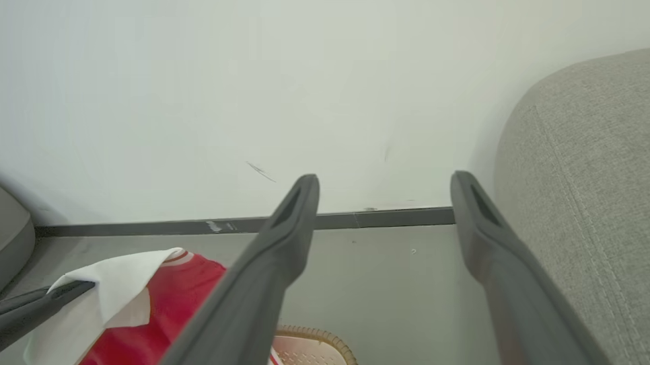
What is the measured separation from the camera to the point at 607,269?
16.2 centimetres

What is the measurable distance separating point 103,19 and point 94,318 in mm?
424

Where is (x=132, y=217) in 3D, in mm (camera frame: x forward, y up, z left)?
(865, -82, 456)

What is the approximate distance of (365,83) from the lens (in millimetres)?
445

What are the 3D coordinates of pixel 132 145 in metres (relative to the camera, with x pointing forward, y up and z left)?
(0.678, 0.071, 0.360)

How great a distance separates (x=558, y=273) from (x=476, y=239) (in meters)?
0.165

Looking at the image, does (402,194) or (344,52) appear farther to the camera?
(402,194)

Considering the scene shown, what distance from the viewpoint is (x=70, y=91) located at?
618 millimetres

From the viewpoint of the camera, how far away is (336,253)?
649 mm

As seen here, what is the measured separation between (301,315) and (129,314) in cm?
34.3

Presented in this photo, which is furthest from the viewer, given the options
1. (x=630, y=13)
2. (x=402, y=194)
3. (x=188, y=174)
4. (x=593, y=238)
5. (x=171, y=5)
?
(x=188, y=174)

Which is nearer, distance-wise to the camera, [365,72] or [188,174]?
[365,72]

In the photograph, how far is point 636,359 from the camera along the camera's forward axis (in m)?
0.134

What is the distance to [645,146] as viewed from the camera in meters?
0.182

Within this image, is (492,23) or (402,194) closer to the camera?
(492,23)

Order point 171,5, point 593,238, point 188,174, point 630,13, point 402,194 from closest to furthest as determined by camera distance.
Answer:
point 593,238 < point 630,13 < point 171,5 < point 402,194 < point 188,174

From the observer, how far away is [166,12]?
1.506 feet

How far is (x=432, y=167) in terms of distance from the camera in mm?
518

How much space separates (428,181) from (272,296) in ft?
1.637

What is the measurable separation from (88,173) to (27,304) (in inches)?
24.34

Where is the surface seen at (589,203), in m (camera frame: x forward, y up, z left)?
(0.189, -0.013, -0.163)

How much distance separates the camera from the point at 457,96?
420mm

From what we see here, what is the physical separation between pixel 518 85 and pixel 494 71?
3.6 cm
